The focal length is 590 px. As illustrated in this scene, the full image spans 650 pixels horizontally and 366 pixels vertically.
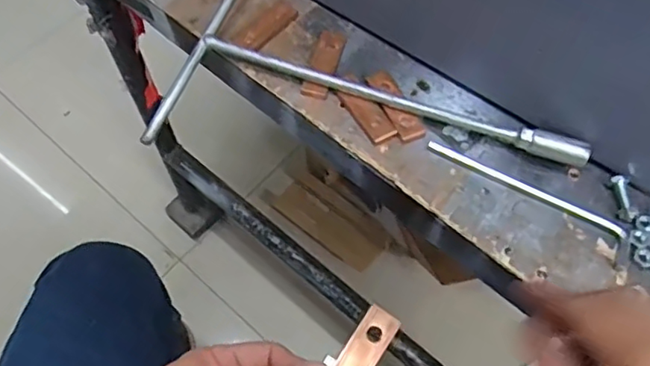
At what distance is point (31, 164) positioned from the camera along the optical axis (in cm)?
131.4

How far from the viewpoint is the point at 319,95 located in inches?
16.66

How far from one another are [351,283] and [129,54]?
0.58 m

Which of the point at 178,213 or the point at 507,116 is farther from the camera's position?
the point at 178,213

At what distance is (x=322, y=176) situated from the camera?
1059 millimetres

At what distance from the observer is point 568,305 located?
274mm

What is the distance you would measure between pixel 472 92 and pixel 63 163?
3.762ft

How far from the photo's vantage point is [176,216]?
1021 mm

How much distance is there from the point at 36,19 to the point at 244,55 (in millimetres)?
1061

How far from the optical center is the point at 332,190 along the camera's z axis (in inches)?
41.75

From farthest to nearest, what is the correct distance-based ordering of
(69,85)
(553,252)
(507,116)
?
(69,85)
(507,116)
(553,252)

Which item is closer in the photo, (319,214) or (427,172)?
(427,172)

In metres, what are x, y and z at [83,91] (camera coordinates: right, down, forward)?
(-0.529, -0.200, 1.288)

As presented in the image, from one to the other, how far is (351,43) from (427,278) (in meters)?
0.66

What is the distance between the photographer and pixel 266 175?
1.11 meters

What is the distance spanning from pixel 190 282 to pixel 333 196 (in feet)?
0.96

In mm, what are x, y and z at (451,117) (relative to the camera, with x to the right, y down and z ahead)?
(89, -46, 413)

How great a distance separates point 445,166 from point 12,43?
1185 mm

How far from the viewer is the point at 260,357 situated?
0.33 metres

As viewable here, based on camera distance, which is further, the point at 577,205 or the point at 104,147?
the point at 104,147

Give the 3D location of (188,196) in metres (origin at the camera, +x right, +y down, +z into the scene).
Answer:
(-0.237, 0.024, 1.018)

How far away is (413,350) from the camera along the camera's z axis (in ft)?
2.48

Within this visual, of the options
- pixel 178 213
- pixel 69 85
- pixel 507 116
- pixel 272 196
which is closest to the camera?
pixel 507 116
